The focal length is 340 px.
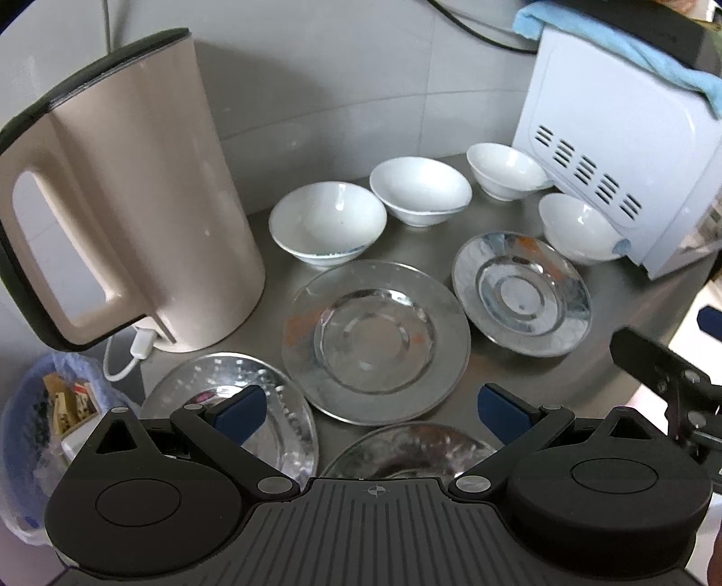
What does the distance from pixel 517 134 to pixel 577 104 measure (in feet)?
0.404

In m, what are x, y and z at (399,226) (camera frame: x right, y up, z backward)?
(0.027, 0.078, -0.328)

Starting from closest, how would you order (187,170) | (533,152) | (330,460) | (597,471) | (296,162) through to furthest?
1. (597,471)
2. (187,170)
3. (330,460)
4. (296,162)
5. (533,152)

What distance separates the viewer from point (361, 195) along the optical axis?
31.9 centimetres

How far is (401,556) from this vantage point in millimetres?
42

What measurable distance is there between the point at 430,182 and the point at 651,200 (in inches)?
10.61

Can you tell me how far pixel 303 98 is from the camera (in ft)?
0.836

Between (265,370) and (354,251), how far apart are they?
11.7cm

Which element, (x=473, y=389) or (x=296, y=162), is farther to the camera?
(x=296, y=162)

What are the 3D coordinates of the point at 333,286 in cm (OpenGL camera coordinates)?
(-3.3, 1.5, -27.8)

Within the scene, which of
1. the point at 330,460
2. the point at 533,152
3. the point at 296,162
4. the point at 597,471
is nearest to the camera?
the point at 597,471

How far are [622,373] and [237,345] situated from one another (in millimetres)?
341

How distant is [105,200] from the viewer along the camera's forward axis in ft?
0.396

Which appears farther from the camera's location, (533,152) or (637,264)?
(533,152)

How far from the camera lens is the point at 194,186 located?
6.59 inches

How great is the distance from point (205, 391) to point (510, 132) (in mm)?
494

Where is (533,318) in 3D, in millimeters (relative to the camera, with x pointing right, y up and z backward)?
(143, -13, -273)

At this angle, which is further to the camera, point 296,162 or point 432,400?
point 296,162

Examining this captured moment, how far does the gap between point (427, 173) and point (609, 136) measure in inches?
9.26

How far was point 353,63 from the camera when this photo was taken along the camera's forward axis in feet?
0.807

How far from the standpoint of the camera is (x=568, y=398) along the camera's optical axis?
0.231 m

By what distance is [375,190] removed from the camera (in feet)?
1.047

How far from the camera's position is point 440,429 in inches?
8.30
